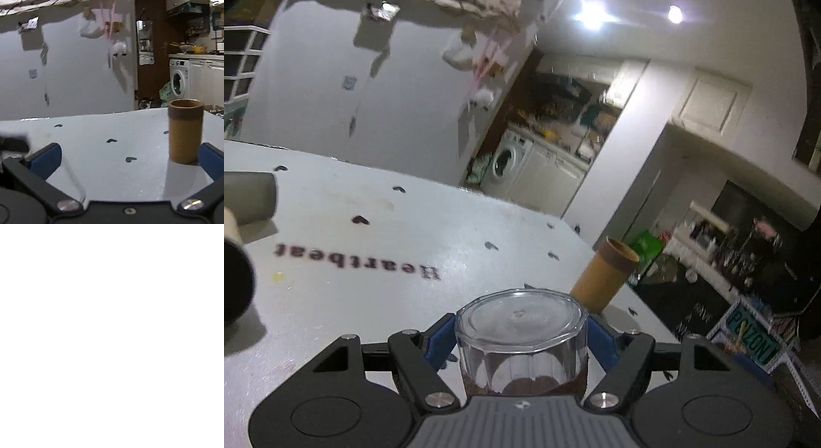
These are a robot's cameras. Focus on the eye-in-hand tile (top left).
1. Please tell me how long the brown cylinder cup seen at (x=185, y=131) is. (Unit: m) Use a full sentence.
A ruler laid along the brown cylinder cup seen at (x=185, y=131) would read about 0.136 m.
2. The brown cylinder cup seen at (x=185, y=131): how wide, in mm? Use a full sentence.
The physical width of the brown cylinder cup seen at (x=185, y=131) comes out to 68 mm.
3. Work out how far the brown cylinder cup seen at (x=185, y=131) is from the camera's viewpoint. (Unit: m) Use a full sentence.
The brown cylinder cup seen at (x=185, y=131) is at a depth of 0.390 m.
